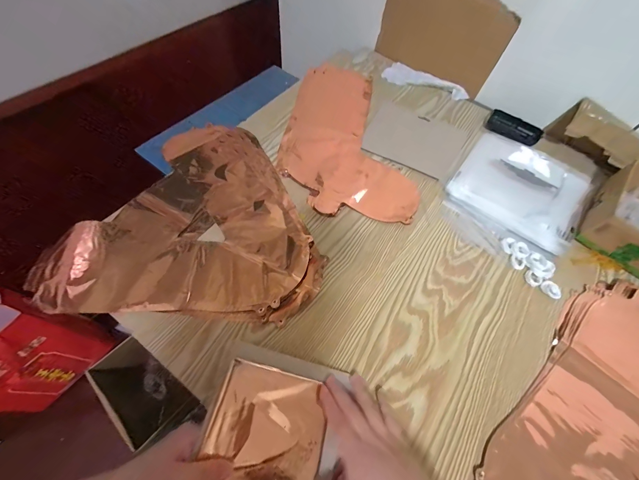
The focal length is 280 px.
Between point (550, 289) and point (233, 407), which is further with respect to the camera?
point (550, 289)

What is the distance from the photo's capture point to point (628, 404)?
0.35 m

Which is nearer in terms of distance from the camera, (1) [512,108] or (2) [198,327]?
(2) [198,327]

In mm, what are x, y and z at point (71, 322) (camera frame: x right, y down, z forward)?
(-747, 249, 850)

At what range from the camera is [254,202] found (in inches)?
18.90

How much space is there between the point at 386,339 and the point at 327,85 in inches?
22.30

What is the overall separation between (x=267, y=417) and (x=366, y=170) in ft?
1.39

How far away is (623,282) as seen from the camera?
0.45m

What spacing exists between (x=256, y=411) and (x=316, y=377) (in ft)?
0.25

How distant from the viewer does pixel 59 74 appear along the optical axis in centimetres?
66.6

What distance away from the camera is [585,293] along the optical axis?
44.4 centimetres

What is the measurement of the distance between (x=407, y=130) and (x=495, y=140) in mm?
186

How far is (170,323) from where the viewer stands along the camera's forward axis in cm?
37.6

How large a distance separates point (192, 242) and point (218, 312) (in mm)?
123

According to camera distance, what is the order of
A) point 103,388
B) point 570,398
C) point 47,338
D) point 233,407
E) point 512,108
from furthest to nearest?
1. point 47,338
2. point 103,388
3. point 512,108
4. point 570,398
5. point 233,407

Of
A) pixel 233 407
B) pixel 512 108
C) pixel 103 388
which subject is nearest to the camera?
pixel 233 407

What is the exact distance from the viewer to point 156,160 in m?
0.60

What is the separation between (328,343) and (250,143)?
1.301ft

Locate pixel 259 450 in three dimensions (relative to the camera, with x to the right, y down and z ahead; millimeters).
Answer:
(-65, 225, 303)

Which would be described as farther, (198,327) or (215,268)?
(215,268)

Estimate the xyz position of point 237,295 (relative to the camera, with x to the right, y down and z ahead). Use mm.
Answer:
(-115, 77, 396)

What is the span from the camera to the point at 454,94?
67.8 centimetres

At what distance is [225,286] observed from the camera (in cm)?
40.2
